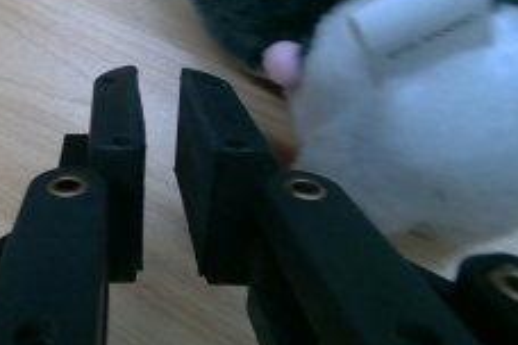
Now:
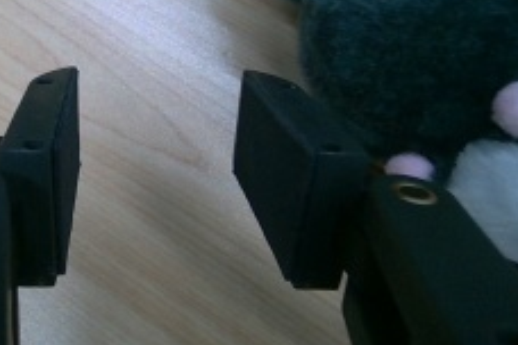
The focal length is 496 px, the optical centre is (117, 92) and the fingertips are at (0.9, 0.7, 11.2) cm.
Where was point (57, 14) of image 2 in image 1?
out of view
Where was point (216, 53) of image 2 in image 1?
[131, 17]
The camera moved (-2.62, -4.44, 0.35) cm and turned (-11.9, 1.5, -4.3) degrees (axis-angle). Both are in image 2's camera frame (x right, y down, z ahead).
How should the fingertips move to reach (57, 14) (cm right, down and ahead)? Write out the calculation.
In image 1: out of view, so can't triangulate
Depth by eye ~ 15.4 cm
Right of the camera = (x - centre x) * depth / focal length = (57 - 117) * 15.4 / 496 = -1.9 cm
Down from the camera = (y - centre y) * depth / focal length = (14 - 92) * 15.4 / 496 = -2.4 cm
Offset = (right, down, depth) - fingertips = (-1.9, -2.4, 15.4) - (0.9, 0.7, 11.2) = (-2.8, -3.1, 4.2) cm
Between the fingers? no
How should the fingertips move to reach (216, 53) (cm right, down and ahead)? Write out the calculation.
In image 1: (131, 17)
Lens distortion: small
Without the rotation = (131, 17) rotated by (11.9, -1.5, 4.3) degrees = (128, -92)
Shift in y = -92 - 53 = -145 px
Pixels from centre = -92 - 92 = -184 px
Depth = (focal length * move down - pixels from centre * move ahead) / shift = (496 * (-4.44) - (-184) * 0.35) / (-145) = (-2202.24 - (-64.4)) / (-145) = -2137.84 / (-145) = 14.7 cm
Right of the camera = (x - centre x) * depth / focal length = (216 - 117) * 14.7 / 496 = 2.9 cm
Down from the camera = (y - centre y) * depth / focal length = (53 - 92) * 14.7 / 496 = -1.2 cm
Offset = (right, down, depth) - fingertips = (2.9, -1.2, 14.7) - (0.9, 0.7, 11.2) = (2.0, -1.9, 3.5) cm
Between the fingers? no
